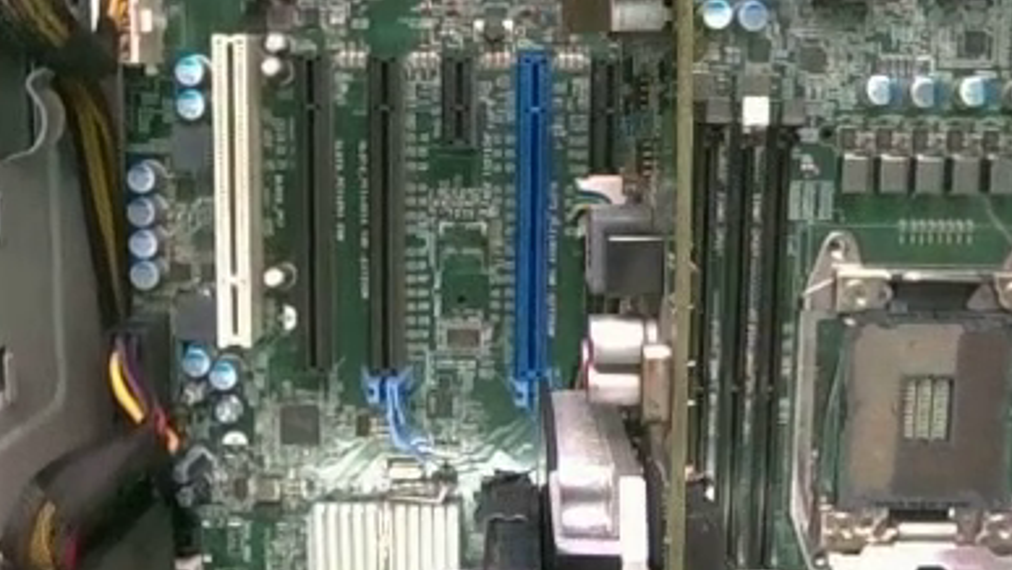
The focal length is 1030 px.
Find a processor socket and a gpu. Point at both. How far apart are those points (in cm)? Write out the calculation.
Processor socket: pixel (913, 401), depth ≈ 29.9 cm
Gpu: pixel (592, 479), depth ≈ 13.1 cm
Offset in the image plane ≈ 10.6 cm
Depth offset = 29.9 − 13.1 = 16.8 cm
Total distance = √(offset in the image plane² + depth offset²) = √(10.6² + 16.8²) = 19.9 cm
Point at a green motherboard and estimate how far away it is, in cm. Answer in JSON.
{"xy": [448, 265], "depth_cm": 29.4}
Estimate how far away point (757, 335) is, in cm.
29.6
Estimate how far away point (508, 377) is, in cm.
29.7
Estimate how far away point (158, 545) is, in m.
0.27
